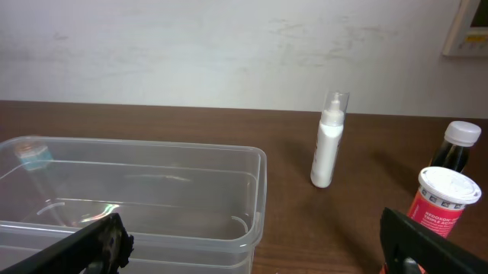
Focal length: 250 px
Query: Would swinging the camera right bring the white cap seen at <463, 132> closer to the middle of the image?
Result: yes
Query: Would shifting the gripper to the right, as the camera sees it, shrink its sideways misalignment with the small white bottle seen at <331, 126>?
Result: yes
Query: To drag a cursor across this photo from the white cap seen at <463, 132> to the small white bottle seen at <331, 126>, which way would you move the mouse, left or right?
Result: left
